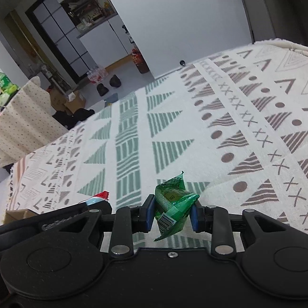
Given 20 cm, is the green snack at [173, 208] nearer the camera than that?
yes
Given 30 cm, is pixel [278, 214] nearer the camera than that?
yes
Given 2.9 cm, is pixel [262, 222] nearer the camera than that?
no
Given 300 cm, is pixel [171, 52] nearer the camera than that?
yes
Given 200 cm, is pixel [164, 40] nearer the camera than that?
yes
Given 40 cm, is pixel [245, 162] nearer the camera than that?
yes
